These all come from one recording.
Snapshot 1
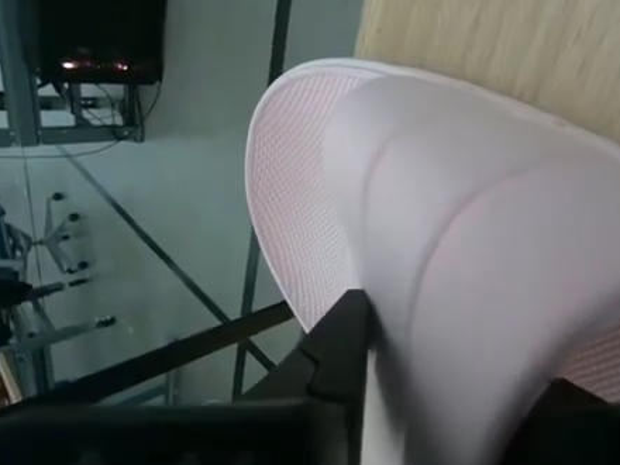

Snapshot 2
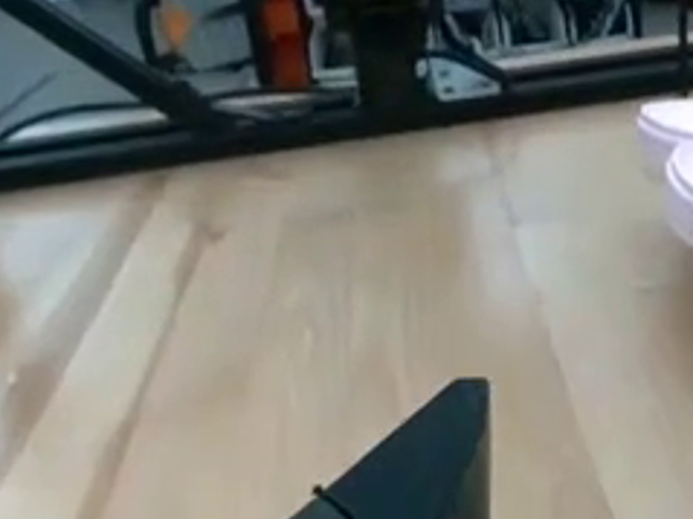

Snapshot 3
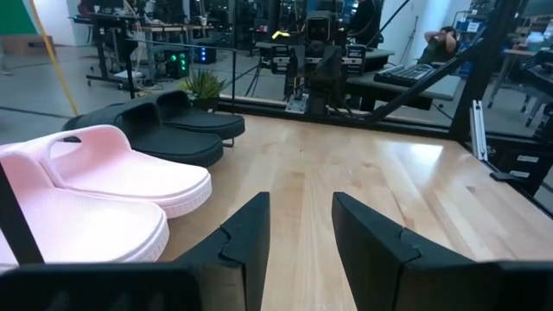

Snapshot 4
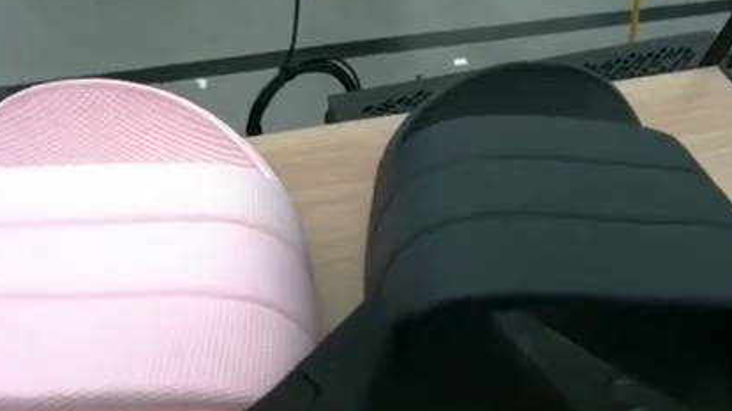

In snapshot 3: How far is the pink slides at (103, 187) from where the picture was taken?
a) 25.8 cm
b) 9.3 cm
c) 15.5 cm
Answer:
a)
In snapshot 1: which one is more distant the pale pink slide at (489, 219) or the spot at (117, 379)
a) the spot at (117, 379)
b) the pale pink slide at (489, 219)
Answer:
a)
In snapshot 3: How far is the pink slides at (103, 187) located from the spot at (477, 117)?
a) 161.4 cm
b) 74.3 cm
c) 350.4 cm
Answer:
b)
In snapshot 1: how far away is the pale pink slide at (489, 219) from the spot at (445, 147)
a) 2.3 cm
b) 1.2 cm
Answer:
a)
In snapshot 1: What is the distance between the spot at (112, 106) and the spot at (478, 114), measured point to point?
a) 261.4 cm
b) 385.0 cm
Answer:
a)
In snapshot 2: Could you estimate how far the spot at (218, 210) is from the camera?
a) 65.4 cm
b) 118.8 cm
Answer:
a)
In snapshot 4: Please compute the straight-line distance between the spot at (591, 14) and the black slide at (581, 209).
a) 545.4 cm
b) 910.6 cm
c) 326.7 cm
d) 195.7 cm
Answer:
d)
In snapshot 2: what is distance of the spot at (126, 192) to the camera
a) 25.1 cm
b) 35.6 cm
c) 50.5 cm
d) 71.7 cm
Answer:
d)
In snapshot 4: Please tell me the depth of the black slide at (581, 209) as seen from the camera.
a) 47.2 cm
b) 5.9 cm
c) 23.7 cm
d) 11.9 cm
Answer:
d)
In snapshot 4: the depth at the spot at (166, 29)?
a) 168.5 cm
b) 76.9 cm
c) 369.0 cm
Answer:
a)
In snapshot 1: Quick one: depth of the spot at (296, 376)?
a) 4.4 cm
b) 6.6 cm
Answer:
b)
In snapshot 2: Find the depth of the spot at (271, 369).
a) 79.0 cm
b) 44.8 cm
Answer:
b)
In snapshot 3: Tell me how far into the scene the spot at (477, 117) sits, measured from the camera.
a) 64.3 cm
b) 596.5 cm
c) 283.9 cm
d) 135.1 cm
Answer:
a)
